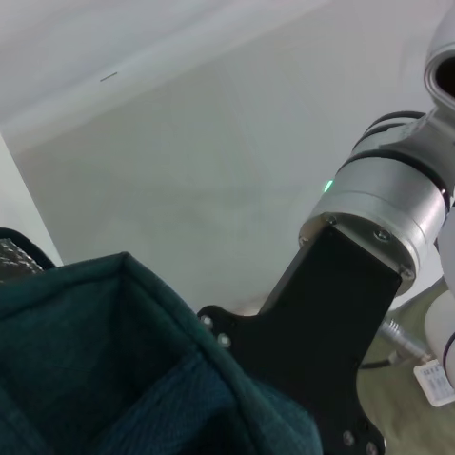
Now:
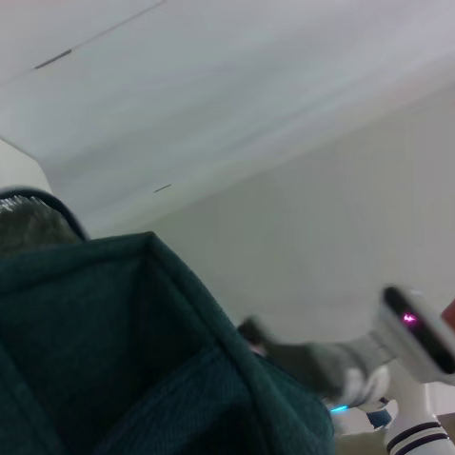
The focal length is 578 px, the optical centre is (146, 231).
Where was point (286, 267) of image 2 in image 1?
[239, 160]
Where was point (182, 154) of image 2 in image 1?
[125, 39]
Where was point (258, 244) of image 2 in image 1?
[211, 136]
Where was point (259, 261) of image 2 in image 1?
[211, 154]
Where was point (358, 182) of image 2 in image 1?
[314, 68]
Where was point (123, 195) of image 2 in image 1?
[64, 86]
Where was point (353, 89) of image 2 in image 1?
out of view
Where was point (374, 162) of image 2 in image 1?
[331, 46]
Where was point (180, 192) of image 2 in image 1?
[128, 82]
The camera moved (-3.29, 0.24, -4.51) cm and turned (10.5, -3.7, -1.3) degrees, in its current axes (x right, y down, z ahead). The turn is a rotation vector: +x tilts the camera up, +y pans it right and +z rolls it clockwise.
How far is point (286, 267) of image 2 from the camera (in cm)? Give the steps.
In image 1: (239, 160)
Lens distortion: small
Corrected for the turn = (239, 160) rotated by (-10.5, 3.7, 1.3) degrees = (278, 269)
Disparity in x = 278 − 286 = -8 px, too small to triangulate
Depth by eye ≈ 159.4 cm
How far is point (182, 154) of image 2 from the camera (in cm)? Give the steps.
In image 1: (125, 39)
Lens distortion: small
Corrected for the turn = (125, 39) rotated by (-10.5, 3.7, 1.3) degrees = (166, 151)
Disparity in x = 166 − 182 = -16 px
Pixels from centre = 166 − 146 = 20 px
Depth = (focal length × move right − pixels from centre × move ahead) / disparity = (578 × (-3.29) − 20 × (-4.51)) / (-16) = (-1901.62 − (-90.2)) / (-16) = -1811.42 / (-16) = 113.2 cm
